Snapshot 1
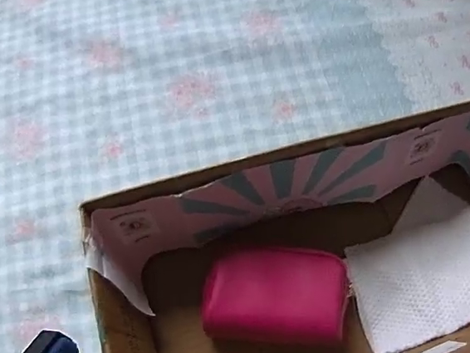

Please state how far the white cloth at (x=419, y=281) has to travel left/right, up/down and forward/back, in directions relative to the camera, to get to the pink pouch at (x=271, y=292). 11.2 centimeters to the left, 0.1 centimeters down, 3.4 centimeters back.
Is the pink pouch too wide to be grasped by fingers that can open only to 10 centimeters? No.
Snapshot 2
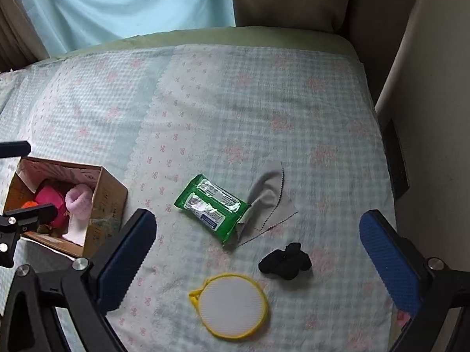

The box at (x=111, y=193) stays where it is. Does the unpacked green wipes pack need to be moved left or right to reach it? Left.
